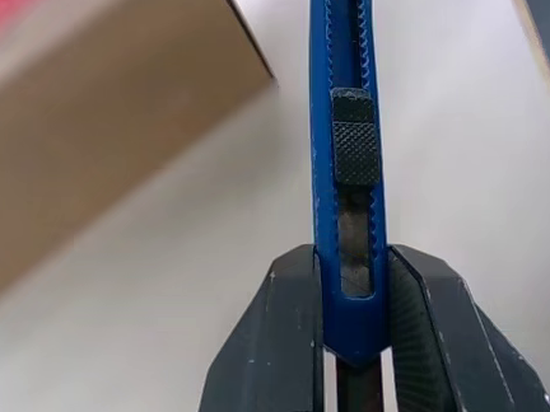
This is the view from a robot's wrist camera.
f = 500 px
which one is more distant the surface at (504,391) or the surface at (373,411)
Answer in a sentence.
In this photo, of the surface at (504,391) and the surface at (373,411), the more distant one is the surface at (373,411).
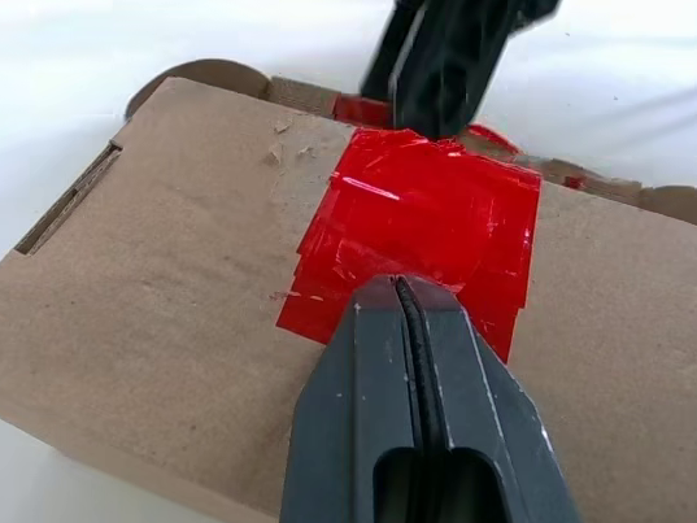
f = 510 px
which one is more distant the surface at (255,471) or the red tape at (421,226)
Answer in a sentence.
In this photo, of the surface at (255,471) and the red tape at (421,226), the more distant one is the red tape at (421,226).
